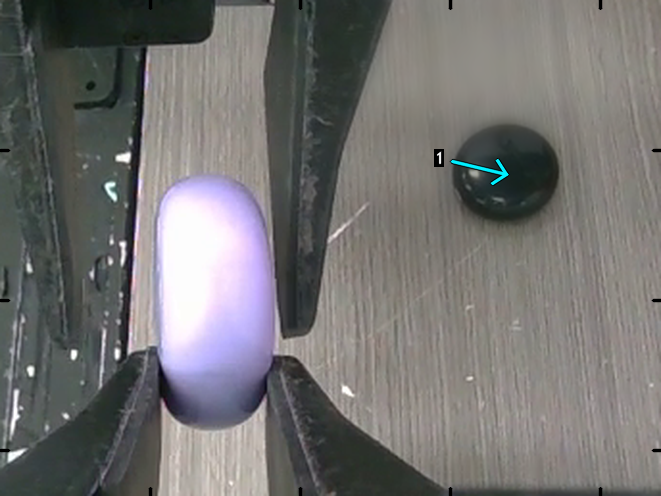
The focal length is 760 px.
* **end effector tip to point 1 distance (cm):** 25.6
